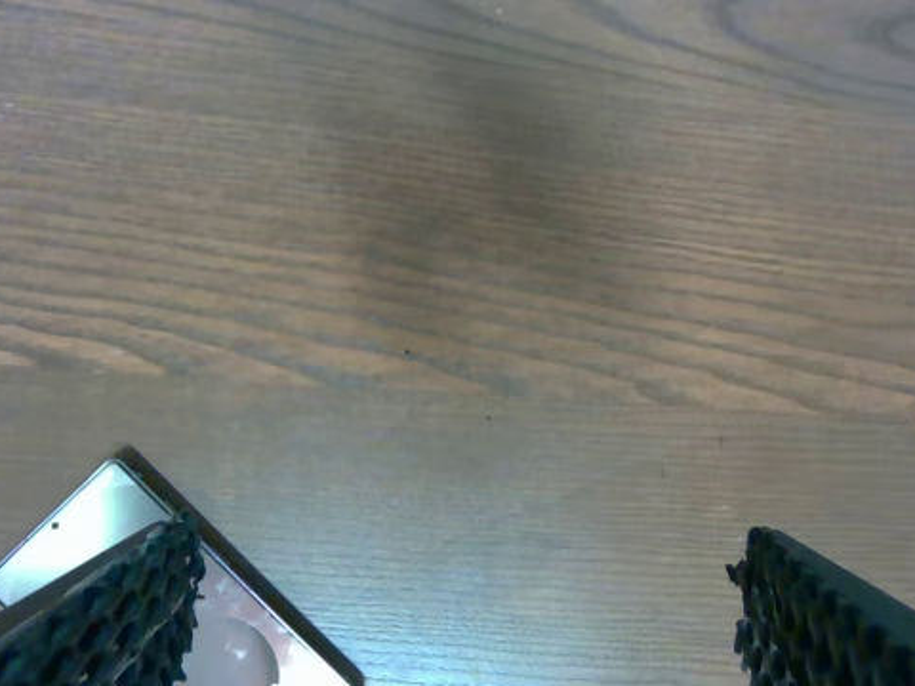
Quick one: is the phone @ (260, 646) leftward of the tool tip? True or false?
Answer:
true
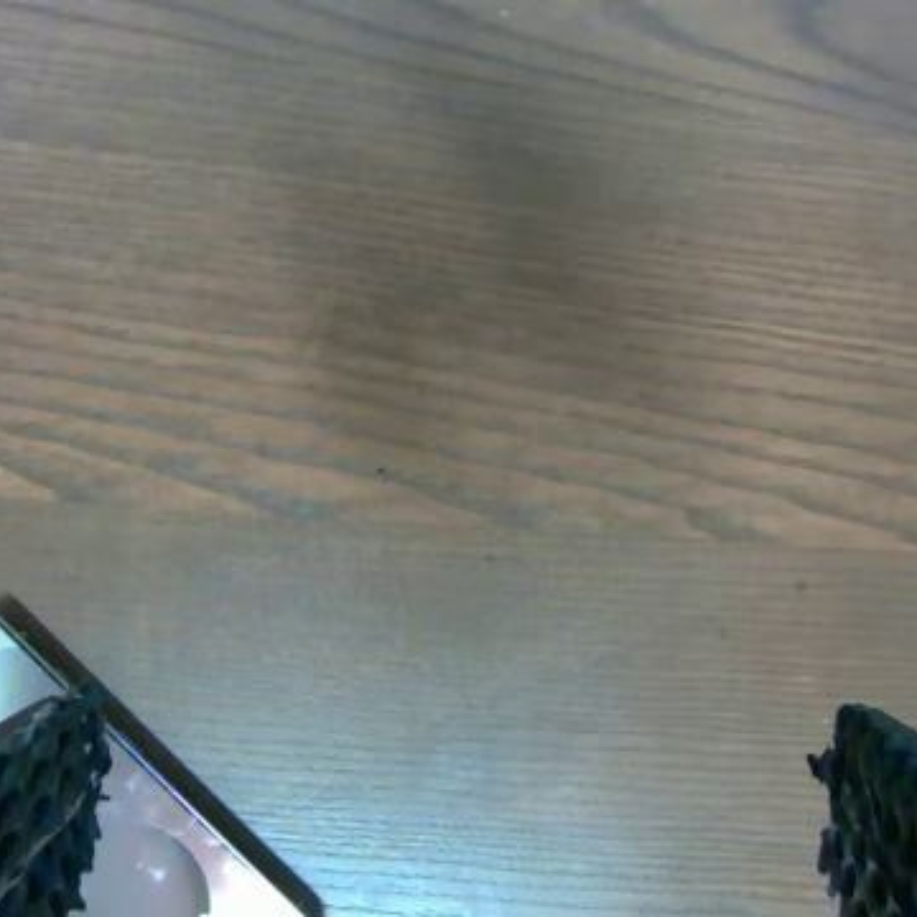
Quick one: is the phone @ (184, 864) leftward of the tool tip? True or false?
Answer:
true
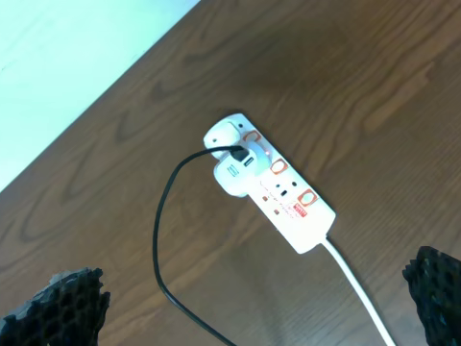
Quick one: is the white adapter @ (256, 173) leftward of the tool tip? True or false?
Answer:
false
